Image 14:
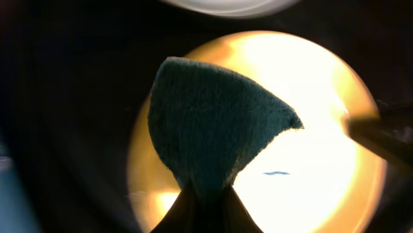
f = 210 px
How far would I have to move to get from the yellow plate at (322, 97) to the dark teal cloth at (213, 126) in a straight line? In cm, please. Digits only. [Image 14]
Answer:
12.8
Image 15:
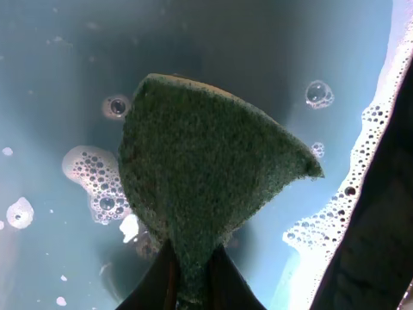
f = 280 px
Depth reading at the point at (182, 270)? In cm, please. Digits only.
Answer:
8.0
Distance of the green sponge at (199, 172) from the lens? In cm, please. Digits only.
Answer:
8.1
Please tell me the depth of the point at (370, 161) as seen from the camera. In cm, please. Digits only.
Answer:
12.2
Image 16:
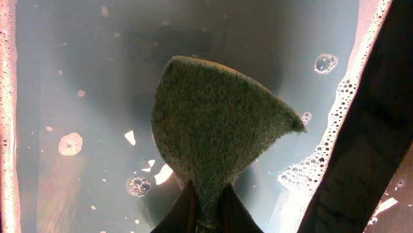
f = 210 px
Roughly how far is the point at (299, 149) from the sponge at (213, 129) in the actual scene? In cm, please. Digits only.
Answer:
6.7
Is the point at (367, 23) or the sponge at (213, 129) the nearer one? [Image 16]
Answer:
sponge at (213, 129)
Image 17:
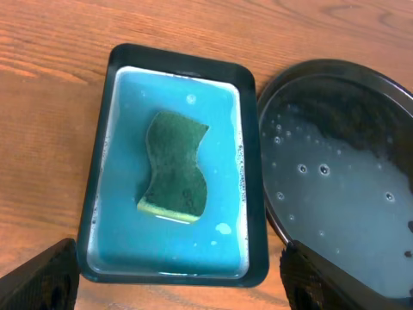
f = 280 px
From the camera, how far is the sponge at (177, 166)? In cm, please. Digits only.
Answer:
30.4
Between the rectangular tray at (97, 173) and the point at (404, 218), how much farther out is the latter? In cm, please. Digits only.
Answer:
11.2
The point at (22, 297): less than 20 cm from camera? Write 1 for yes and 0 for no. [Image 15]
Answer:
1
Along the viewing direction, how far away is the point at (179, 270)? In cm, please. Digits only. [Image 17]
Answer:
28.4
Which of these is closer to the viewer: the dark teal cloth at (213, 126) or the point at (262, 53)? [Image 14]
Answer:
dark teal cloth at (213, 126)
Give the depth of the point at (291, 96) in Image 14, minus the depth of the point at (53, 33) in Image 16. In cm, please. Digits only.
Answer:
7.7
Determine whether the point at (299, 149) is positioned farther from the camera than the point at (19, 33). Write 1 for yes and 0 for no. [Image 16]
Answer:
1
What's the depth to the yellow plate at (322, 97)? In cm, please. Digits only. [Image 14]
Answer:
17.1
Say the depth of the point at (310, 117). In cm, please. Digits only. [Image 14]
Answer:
17.1
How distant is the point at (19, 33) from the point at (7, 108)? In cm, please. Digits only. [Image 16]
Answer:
3.5
